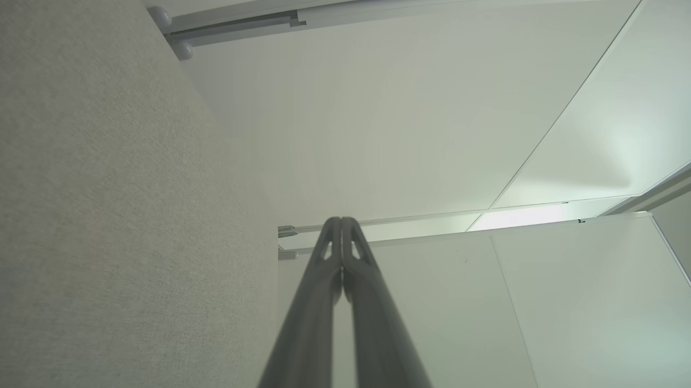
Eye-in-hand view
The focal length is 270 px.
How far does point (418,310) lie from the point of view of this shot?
Approximately 102.4 centimetres.
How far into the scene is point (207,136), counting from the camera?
Approximately 37.3 centimetres.
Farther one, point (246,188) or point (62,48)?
Point (246,188).
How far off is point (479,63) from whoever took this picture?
Approximately 64.2 centimetres.
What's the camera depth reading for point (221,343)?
Approximately 33.5 centimetres.
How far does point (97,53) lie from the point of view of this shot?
Approximately 19.1 centimetres.
